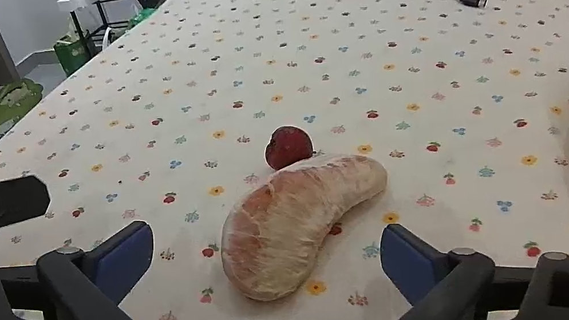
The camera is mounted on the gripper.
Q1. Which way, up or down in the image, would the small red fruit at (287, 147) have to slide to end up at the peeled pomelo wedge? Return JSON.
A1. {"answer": "down"}

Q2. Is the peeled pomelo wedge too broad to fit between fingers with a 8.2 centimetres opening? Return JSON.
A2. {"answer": false}

